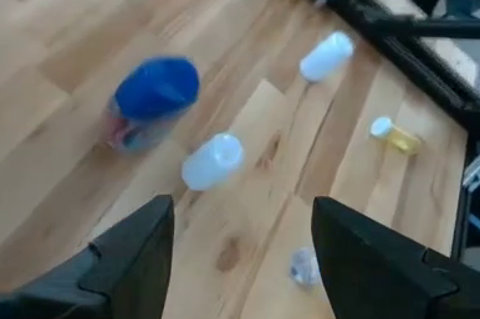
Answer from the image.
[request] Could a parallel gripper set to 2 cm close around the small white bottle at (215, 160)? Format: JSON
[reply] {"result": false}
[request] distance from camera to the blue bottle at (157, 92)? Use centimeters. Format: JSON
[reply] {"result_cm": 28.2}
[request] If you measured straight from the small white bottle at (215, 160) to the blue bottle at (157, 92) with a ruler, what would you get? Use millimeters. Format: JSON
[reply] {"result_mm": 76}
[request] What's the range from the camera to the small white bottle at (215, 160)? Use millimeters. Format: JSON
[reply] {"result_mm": 323}
